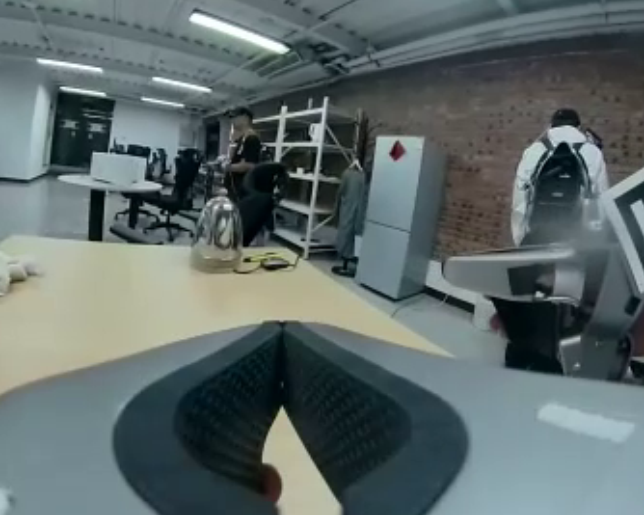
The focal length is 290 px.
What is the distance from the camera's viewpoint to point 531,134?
2205 mm

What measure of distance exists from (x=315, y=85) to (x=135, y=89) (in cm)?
337.5

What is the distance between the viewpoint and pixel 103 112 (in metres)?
4.063

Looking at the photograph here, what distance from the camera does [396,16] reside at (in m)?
2.397

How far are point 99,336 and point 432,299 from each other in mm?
2964

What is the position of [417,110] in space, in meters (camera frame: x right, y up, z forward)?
(1.116, 1.579, 2.942)

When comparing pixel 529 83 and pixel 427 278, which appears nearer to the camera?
pixel 529 83

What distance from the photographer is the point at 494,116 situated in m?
2.402

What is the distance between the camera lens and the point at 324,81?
3818 millimetres

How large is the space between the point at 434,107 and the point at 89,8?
4.448 meters

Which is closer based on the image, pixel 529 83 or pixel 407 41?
pixel 529 83

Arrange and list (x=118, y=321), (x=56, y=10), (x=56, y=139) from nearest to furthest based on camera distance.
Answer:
(x=118, y=321) < (x=56, y=10) < (x=56, y=139)

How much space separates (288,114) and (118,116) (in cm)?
323.9

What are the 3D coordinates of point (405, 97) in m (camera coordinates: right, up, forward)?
(1.031, 1.800, 3.017)

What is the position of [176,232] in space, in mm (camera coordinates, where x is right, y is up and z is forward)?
(-1963, 282, 3641)

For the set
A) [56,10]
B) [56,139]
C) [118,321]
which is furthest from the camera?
[56,139]

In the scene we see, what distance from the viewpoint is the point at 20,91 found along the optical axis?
10.222 feet

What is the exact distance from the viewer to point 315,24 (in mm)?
2531

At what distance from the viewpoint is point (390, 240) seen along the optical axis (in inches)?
106.42

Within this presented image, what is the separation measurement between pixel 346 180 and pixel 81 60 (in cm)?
514.9

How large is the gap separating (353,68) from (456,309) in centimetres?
300.6

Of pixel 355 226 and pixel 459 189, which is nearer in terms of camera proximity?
pixel 459 189

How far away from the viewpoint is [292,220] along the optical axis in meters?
4.761
